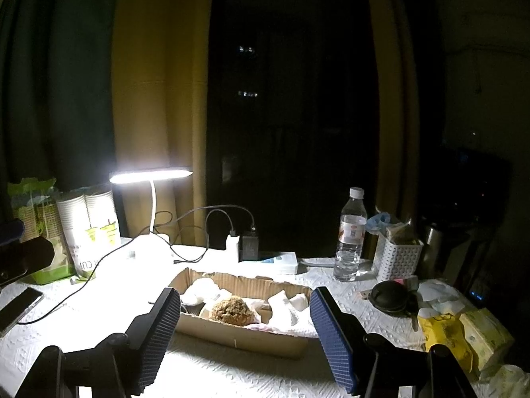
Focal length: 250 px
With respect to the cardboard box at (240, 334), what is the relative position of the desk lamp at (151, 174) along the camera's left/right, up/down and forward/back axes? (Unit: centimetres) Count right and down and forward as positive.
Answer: (-16.5, -25.9, 7.0)
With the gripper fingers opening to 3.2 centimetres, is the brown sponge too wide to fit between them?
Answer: yes
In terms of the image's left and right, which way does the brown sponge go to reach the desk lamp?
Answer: left
